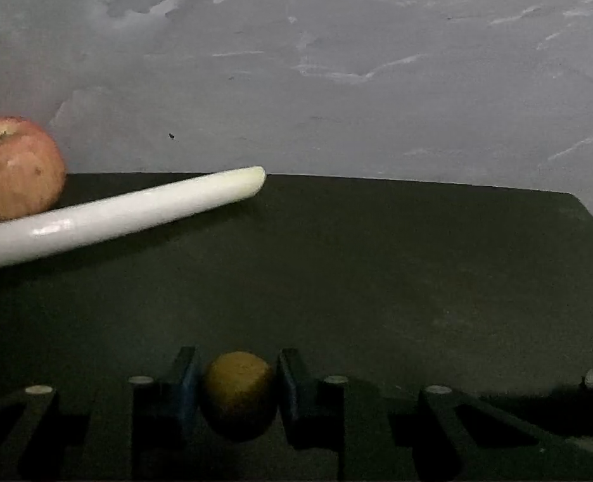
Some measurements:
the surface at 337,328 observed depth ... 0.24 meters
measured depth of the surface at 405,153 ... 0.39 meters
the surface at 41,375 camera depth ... 0.17 meters
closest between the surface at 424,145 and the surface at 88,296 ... the surface at 88,296
